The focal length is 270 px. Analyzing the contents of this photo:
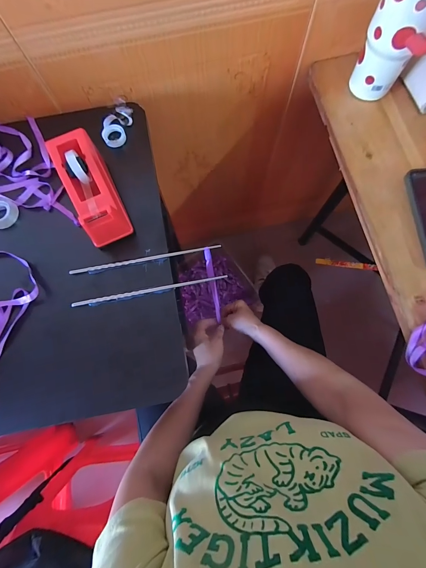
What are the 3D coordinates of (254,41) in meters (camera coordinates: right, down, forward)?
(0.071, -0.415, 0.453)

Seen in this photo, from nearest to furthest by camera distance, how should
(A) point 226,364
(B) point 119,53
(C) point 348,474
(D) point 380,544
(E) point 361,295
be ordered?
(D) point 380,544
(C) point 348,474
(B) point 119,53
(E) point 361,295
(A) point 226,364

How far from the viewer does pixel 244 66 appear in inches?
19.26

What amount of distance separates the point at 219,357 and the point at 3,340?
0.36 meters

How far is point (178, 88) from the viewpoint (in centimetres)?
50.0

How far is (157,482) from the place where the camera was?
370 mm

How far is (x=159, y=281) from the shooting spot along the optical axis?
0.39 metres

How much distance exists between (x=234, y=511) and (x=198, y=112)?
652mm

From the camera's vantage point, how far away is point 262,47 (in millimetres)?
466

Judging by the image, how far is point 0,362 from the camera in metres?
0.37

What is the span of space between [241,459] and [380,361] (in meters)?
0.64

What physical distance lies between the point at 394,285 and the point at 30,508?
0.92m

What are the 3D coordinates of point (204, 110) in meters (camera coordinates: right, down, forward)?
(-0.018, -0.365, 0.558)

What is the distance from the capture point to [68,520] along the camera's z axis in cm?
62.8

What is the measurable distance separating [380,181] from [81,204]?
47.1 cm

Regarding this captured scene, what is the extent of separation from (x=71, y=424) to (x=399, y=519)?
1.19 meters

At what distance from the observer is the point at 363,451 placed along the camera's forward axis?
275mm

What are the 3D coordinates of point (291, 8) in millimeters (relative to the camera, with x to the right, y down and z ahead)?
(123, -434, 416)

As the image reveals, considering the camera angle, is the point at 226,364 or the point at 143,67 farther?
the point at 226,364

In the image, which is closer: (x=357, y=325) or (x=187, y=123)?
(x=187, y=123)

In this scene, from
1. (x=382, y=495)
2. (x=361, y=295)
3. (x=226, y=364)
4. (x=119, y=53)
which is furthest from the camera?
(x=226, y=364)

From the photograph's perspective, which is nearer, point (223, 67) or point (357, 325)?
point (223, 67)

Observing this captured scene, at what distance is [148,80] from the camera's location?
47.4 centimetres
